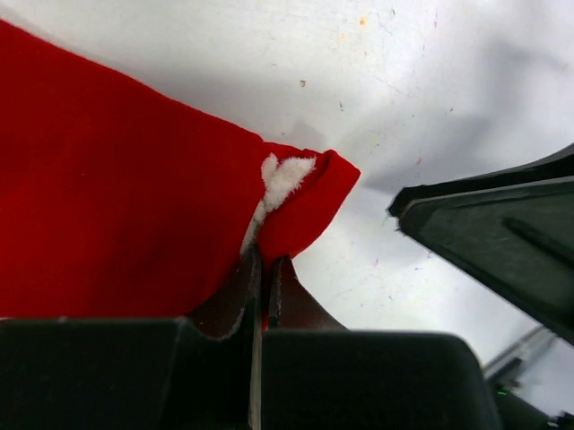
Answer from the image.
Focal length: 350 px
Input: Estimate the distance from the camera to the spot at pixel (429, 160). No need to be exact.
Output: 22 cm
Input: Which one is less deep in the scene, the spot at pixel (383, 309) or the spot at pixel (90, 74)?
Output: The spot at pixel (90, 74)
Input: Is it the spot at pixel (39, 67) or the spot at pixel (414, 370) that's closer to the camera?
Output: The spot at pixel (414, 370)
